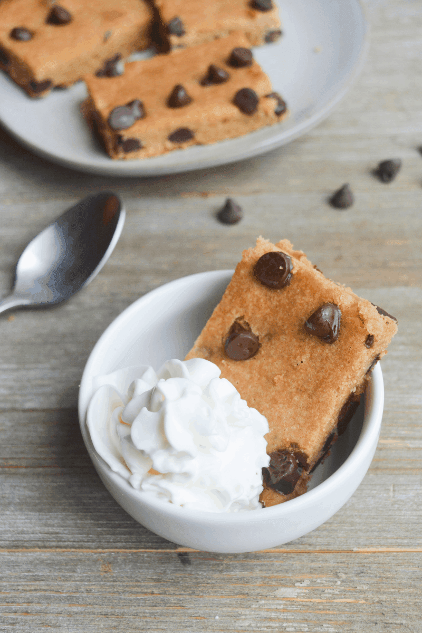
Question: Planning a pinch grasp on the melted chocolate chip at pixel (282, 471): how wide is it?
Answer: Around 0.014 m

Question: What's the physical length of the chocolate chip at pixel (347, 412)?
Answer: Around 0.017 m

Question: Tell me how far it is between the melted chocolate chip at pixel (282, 471) and the swirl of whipped cream at pixel (180, 435).
Answer: Around 0.044 m

Question: What is the depth value of the swirl of whipped cream?
Answer: Around 0.283 m

